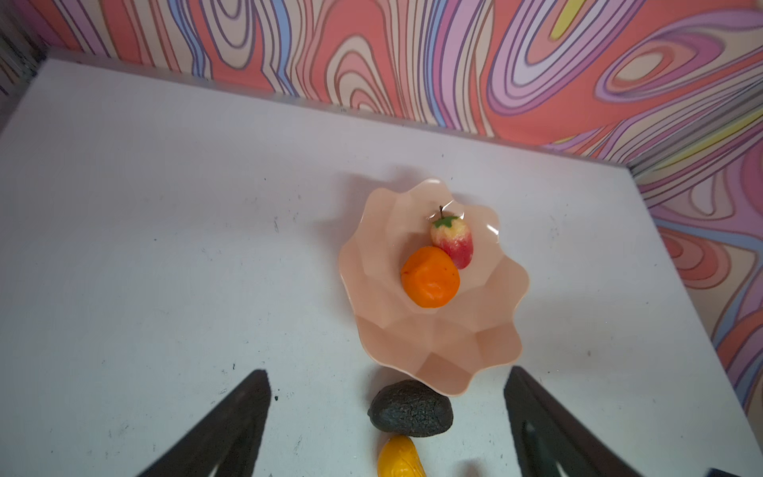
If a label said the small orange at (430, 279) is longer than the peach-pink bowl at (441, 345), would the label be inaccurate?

Yes

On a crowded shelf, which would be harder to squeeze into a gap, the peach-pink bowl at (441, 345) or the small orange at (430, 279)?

The peach-pink bowl

